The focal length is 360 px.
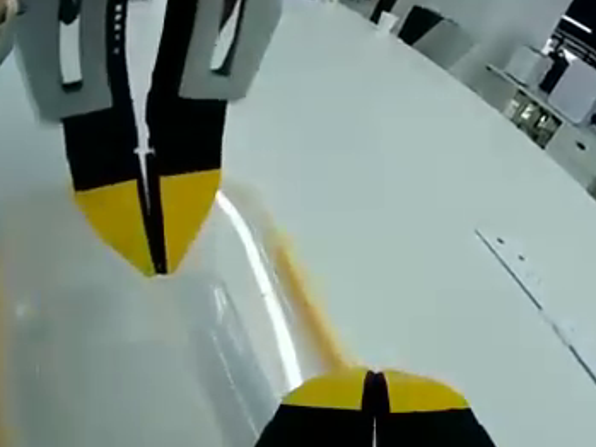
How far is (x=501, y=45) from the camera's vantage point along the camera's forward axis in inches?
92.01

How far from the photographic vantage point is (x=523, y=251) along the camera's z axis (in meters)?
0.375

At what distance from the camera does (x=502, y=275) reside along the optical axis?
1.076ft

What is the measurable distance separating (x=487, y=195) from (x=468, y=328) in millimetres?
267

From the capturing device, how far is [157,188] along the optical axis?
10.8 centimetres

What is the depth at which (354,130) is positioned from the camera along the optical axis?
46.5 centimetres

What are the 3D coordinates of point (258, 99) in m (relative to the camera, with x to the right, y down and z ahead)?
(-0.055, -0.158, 0.446)

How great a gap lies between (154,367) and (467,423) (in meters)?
0.164

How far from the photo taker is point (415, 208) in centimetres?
37.0

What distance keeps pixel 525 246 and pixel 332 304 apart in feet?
0.974

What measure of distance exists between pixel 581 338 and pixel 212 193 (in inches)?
15.48

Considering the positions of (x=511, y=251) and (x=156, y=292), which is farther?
(x=511, y=251)

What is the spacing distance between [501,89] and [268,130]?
3066 mm

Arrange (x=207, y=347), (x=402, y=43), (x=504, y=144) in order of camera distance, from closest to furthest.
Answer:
(x=207, y=347) < (x=504, y=144) < (x=402, y=43)

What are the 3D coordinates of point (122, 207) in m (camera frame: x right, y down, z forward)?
(-0.055, -0.005, 0.103)

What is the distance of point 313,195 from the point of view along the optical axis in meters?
0.332

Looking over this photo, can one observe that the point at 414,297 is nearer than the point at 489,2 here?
Yes

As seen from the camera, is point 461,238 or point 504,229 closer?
point 461,238

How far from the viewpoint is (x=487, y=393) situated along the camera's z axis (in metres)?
0.217

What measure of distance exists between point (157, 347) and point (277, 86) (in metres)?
0.411

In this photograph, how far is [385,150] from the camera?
449 mm

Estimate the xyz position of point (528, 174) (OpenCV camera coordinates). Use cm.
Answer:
(44.8, -9.6, 59.9)

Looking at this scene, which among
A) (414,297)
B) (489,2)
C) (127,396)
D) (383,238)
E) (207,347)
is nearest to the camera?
(127,396)
